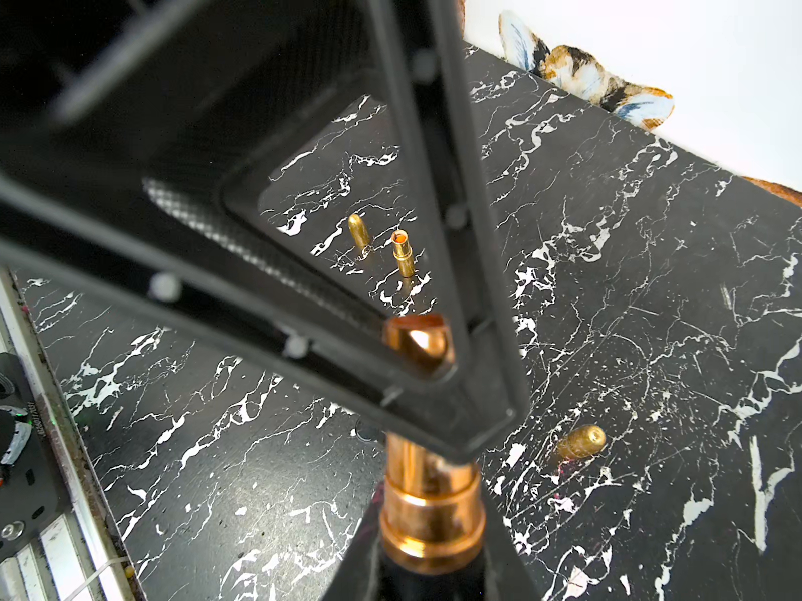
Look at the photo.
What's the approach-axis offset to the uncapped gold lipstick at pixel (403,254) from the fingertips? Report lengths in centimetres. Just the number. 26.8
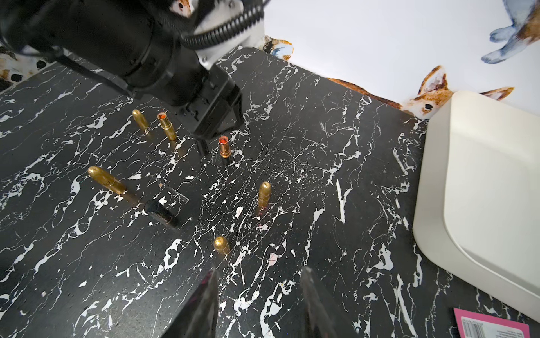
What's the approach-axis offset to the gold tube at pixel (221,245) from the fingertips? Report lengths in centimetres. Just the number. 11.5
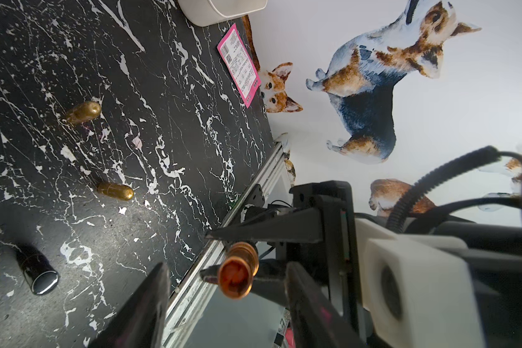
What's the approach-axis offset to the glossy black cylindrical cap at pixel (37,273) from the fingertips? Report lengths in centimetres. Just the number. 6.0
